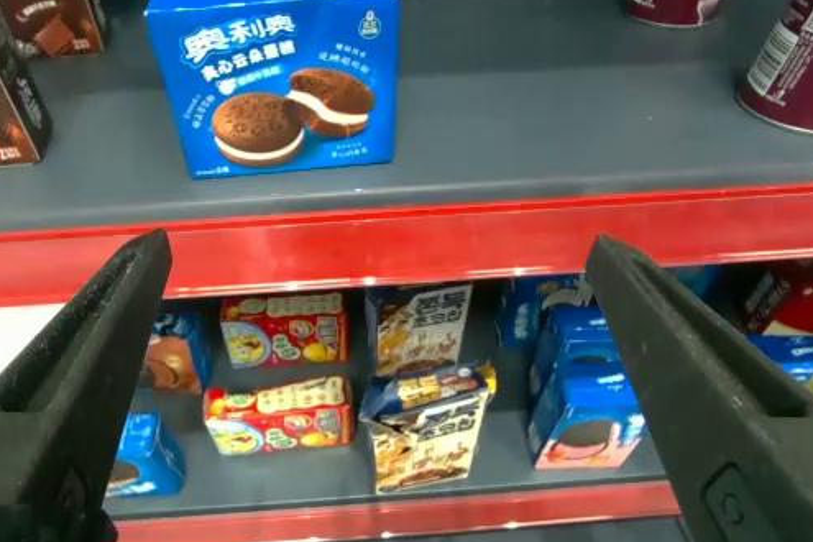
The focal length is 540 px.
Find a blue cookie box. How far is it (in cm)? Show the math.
Pixel: (334, 28)
Opposite edges: (165, 78), (396, 78)
Span in the image = 396 - 165 = 231 px
Real span ≈ 10.8 cm
Depth = focal length · real span / span in the image = 540 · 10.8 / 231 = 25.2 cm
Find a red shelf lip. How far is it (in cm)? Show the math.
Pixel: (509, 238)
Opposite edges: (334, 210), (339, 286)
Span in the image = √((339 - 334)² + (286 - 210)²) = 76 px
Real span ≈ 4.0 cm
Depth = focal length · real span / span in the image = 540 · 4.0 / 76 = 28.4 cm
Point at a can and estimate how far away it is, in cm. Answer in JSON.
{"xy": [802, 86], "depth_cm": 29.1}
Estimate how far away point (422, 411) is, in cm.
48.1
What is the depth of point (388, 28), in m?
0.235
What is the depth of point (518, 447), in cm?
60.1
